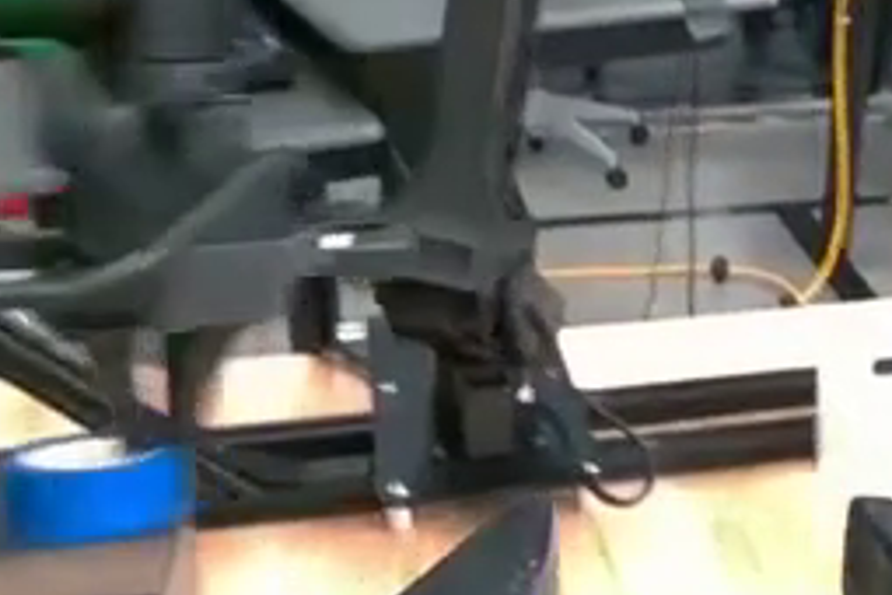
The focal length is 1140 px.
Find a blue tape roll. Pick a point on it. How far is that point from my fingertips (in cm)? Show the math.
Where the fingertips would meet: pixel (719, 537), depth ≈ 10.9 cm
Blue tape roll: pixel (92, 491), depth ≈ 42.2 cm
Ahead = object depth − fingertip depth = 42.2 − 10.9 = 31.3 cm
Right of the fingertips ≈ -20.4 cm
Down from the fingertips ≈ 3.6 cm
Distance = √(ahead² + right² + down²) = √(31.3² + (-20.4)² + 3.6²) = 37.5 cm
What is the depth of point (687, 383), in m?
0.717
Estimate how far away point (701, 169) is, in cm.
331.7
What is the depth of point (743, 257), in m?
2.811
